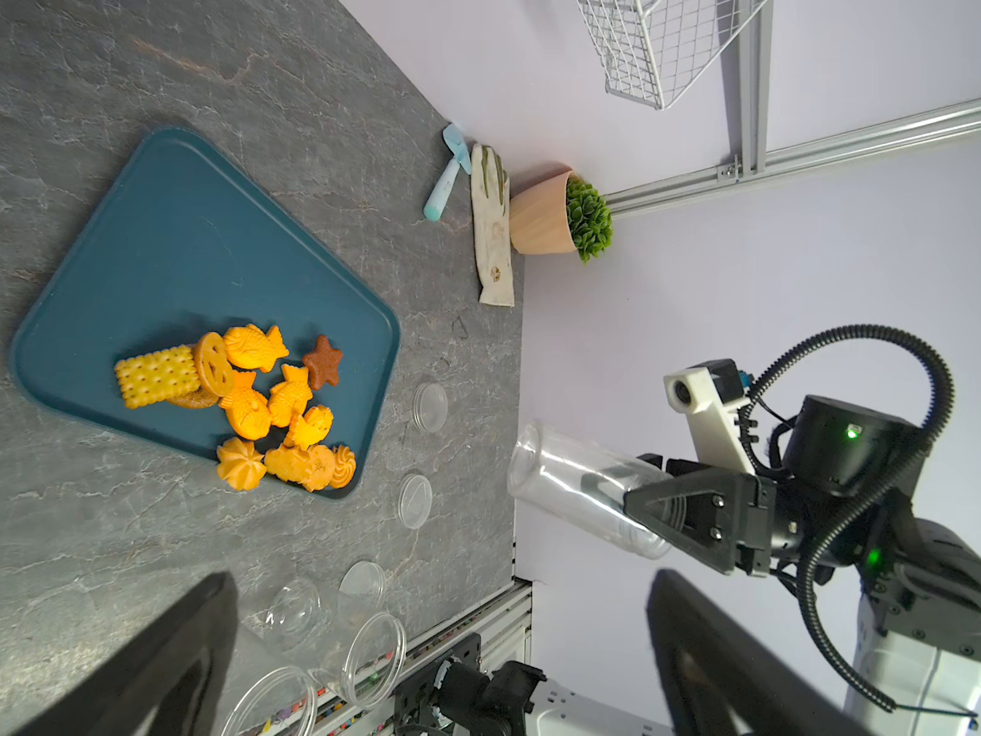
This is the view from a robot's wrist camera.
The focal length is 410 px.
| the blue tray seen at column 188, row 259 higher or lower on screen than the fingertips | Higher |
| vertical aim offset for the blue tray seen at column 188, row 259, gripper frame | Up 0.3 inches |
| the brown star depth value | 16.2 inches |
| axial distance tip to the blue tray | 10.4 inches |
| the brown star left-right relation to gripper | Left |
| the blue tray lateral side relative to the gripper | Left |
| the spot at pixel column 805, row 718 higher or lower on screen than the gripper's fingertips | Lower |
